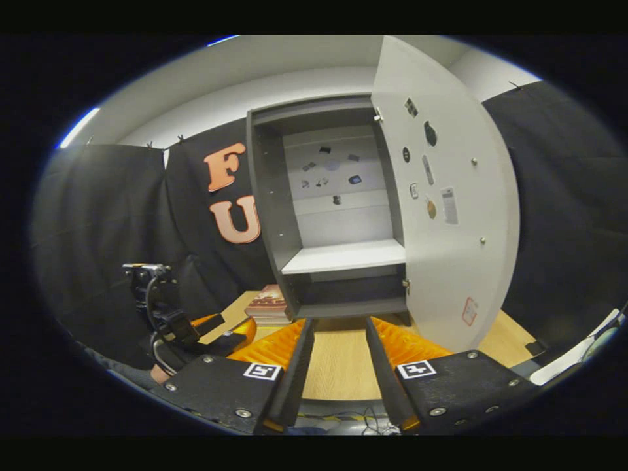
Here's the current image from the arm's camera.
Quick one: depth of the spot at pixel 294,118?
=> 22.6 in.
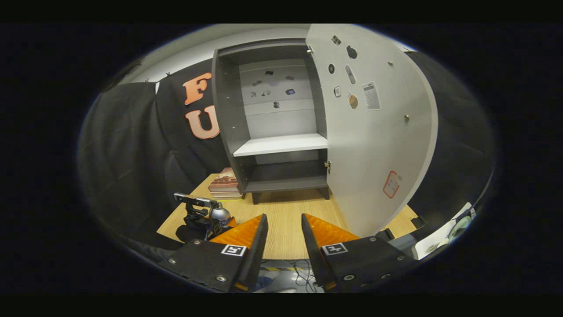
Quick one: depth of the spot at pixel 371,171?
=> 8.5 in.
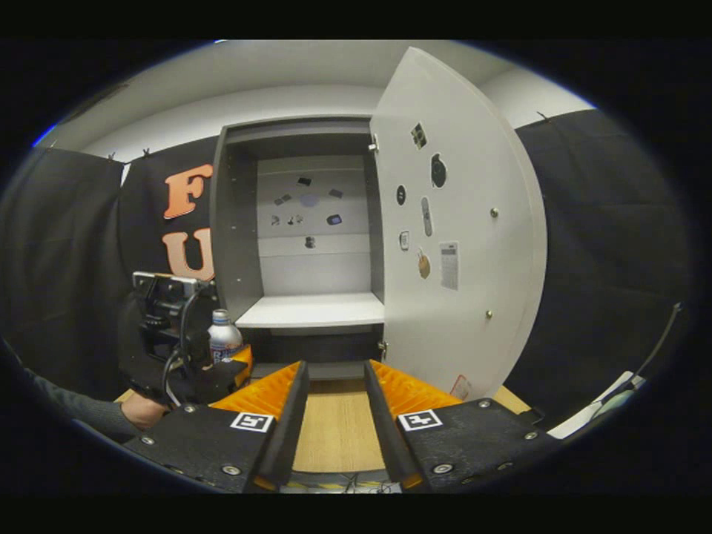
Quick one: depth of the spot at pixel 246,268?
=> 26.2 in.
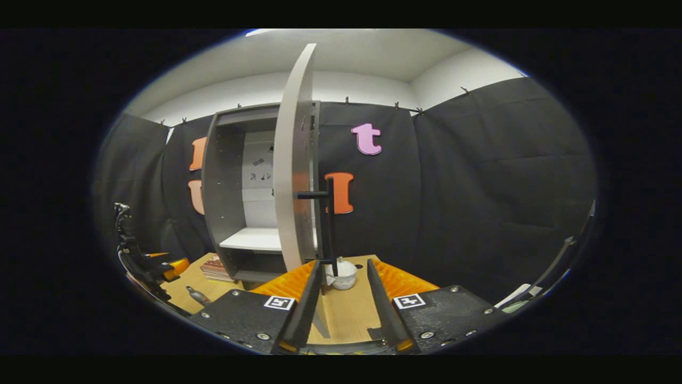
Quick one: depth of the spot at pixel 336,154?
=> 44.3 in.
